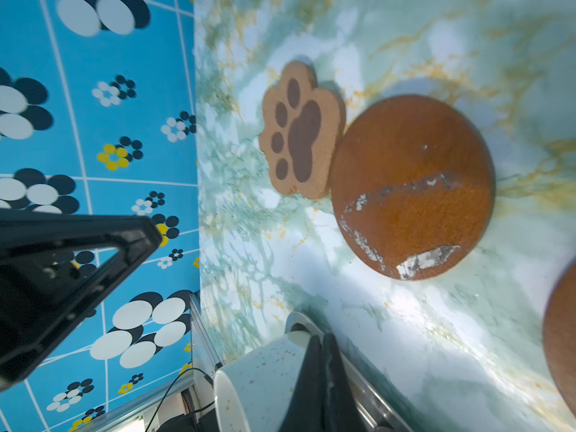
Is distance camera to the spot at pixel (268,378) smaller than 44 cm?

yep

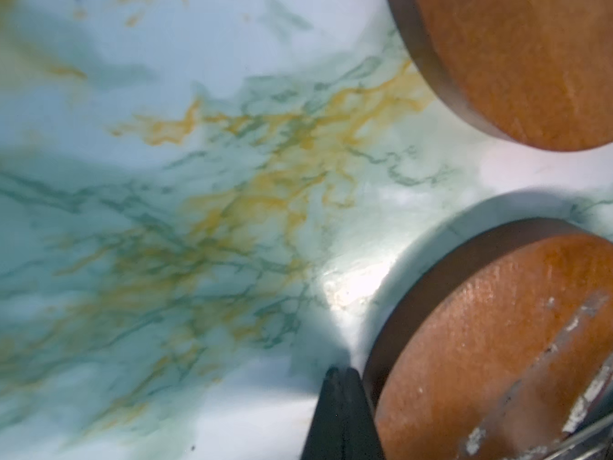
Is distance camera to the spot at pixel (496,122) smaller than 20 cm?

yep

